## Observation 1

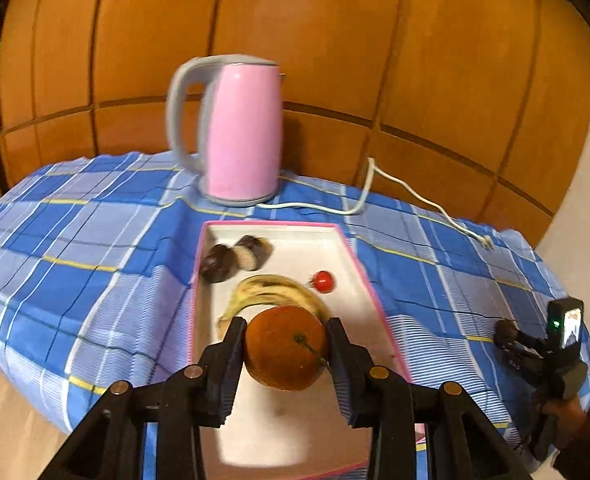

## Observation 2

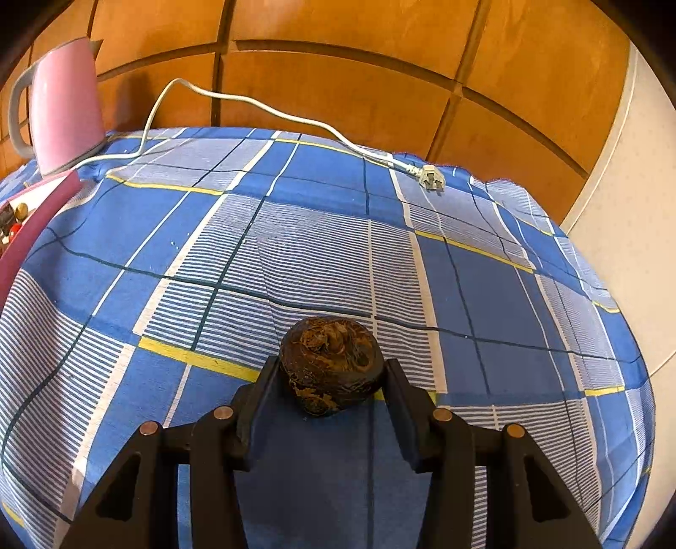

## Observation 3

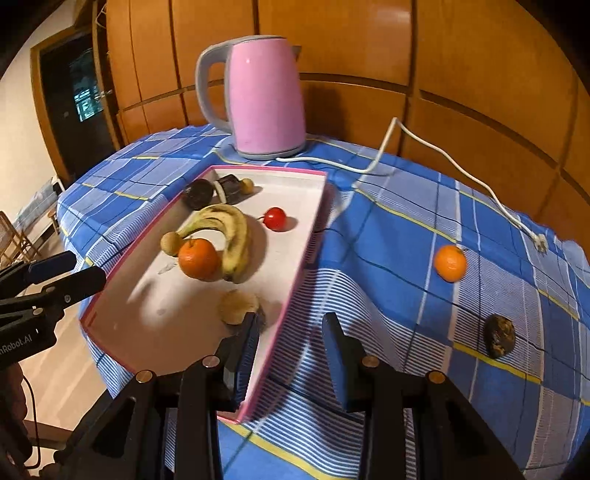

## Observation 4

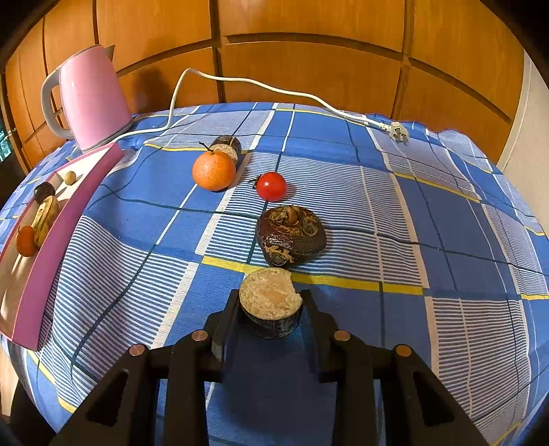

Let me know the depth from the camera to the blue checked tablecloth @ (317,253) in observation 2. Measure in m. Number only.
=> 0.182
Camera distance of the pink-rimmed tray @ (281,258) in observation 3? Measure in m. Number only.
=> 0.228
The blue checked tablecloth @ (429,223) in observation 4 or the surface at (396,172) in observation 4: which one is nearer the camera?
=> blue checked tablecloth @ (429,223) in observation 4
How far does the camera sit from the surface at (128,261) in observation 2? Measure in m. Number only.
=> 0.141
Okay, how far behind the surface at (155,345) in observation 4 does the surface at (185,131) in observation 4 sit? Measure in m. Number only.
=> 0.189
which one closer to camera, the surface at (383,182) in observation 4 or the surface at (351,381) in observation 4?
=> surface at (351,381) in observation 4
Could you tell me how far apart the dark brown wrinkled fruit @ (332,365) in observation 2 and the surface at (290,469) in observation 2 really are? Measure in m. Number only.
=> 0.049
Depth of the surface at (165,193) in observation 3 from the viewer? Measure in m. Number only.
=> 0.295
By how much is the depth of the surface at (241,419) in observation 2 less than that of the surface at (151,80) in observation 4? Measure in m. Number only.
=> 0.276
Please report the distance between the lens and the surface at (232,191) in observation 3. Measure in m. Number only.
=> 0.283
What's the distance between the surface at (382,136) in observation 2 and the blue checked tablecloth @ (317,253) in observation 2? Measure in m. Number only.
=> 0.310
